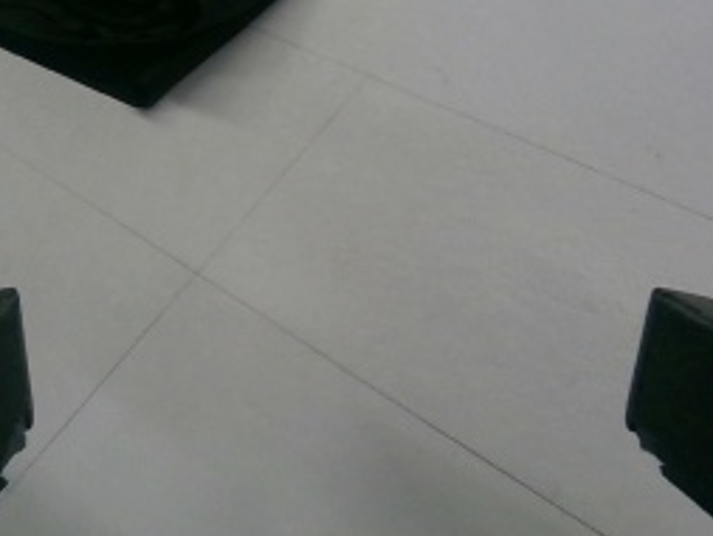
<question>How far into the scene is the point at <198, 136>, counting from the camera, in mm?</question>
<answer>about 201 mm</answer>
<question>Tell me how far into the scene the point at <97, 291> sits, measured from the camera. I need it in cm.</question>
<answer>about 17.2 cm</answer>
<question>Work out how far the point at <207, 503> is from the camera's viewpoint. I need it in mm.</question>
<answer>about 144 mm</answer>
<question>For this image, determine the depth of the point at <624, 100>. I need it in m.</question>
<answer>about 0.206 m</answer>
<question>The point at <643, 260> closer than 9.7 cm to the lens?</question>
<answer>no</answer>
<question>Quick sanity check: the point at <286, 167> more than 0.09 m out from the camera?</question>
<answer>yes</answer>
